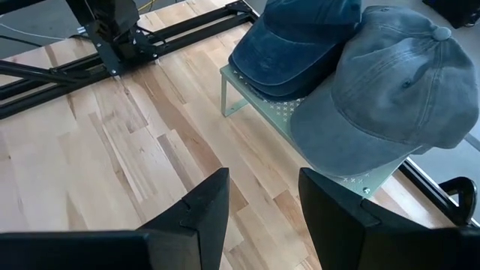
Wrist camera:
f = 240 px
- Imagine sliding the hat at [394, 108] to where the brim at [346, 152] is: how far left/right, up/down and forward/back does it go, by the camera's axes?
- 4.0 cm to the left, 5.4 cm down and 3.9 cm forward
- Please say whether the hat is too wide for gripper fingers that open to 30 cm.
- no
